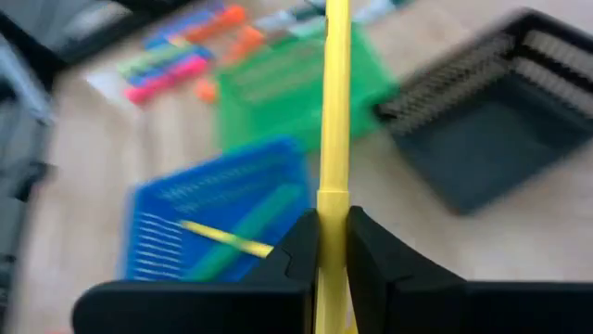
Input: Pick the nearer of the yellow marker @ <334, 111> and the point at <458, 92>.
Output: The yellow marker @ <334, 111>.
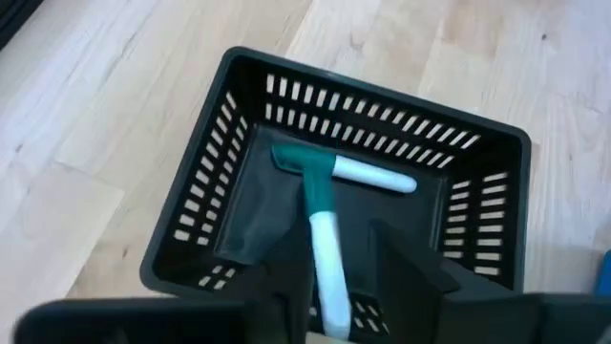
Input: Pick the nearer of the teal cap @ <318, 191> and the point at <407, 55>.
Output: The teal cap @ <318, 191>.
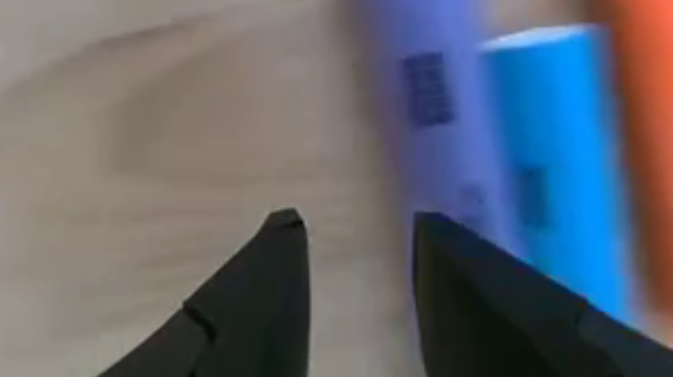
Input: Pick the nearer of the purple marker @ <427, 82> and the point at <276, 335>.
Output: The point at <276, 335>.
